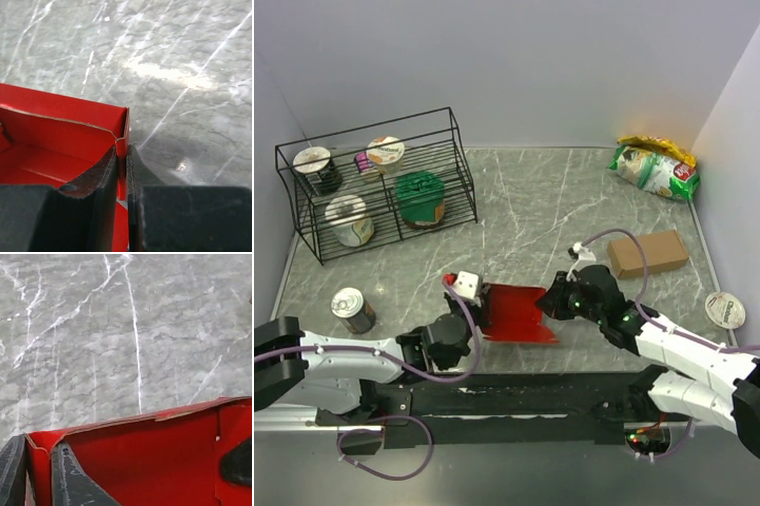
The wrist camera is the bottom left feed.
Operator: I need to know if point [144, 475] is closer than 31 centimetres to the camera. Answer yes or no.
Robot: Yes
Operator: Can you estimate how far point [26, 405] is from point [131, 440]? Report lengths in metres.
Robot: 0.155 metres
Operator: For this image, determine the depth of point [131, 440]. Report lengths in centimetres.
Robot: 19.5 centimetres
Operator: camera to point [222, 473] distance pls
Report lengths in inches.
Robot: 8.9 inches
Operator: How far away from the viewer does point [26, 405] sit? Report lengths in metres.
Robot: 0.325 metres
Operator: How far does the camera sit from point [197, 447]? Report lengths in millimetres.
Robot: 223 millimetres
